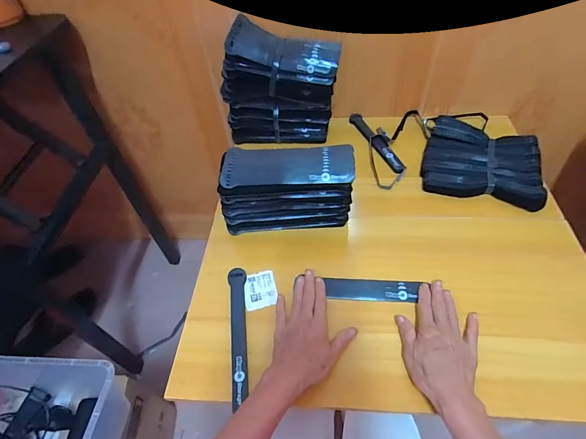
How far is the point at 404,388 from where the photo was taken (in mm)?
431

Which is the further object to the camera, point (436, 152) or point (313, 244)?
point (436, 152)

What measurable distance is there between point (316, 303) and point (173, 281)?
0.813 m

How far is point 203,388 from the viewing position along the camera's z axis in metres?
0.465

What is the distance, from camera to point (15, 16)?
0.652 meters

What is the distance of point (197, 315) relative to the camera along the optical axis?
50.7 centimetres

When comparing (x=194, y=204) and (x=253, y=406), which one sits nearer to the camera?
(x=253, y=406)

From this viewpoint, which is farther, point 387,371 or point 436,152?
point 436,152

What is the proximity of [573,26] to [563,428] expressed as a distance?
0.878 m

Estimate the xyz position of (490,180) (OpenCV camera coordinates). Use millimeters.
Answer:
(347, -69, 598)

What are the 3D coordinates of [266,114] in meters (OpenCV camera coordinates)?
(-0.052, -0.213, 0.693)

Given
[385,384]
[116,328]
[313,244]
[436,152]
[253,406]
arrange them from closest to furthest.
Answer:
[253,406], [385,384], [313,244], [436,152], [116,328]

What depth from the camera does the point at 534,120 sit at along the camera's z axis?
78.3 centimetres

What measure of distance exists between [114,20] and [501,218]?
87.4 centimetres

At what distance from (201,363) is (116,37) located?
72.4 cm

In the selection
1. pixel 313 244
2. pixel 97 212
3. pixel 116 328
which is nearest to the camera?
pixel 313 244

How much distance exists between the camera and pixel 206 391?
464mm

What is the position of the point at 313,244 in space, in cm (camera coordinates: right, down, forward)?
(3.5, 4.4, 58.6)

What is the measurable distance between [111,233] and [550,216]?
1.439 m

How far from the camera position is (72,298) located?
1.054 m

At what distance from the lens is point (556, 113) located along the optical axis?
824 millimetres

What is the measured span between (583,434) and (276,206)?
0.824 m

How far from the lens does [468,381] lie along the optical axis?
1.291 feet
